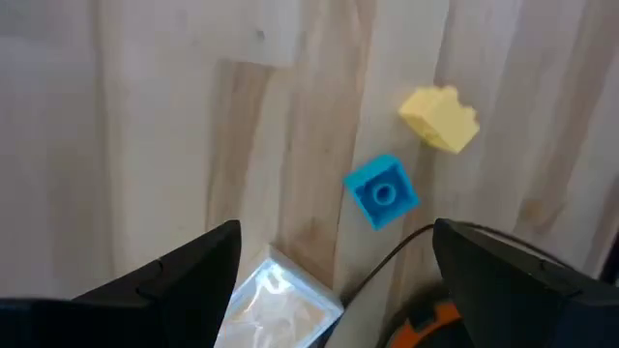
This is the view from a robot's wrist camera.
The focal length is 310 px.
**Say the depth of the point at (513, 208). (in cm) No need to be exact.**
About 23 cm.

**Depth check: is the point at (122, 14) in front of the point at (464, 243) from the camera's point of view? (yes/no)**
No.

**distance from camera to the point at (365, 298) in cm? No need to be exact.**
About 23 cm.

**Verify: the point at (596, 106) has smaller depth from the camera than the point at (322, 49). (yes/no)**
No.

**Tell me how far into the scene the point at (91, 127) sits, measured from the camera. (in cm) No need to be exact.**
About 17 cm.

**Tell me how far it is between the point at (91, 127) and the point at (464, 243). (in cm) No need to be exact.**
About 18 cm.

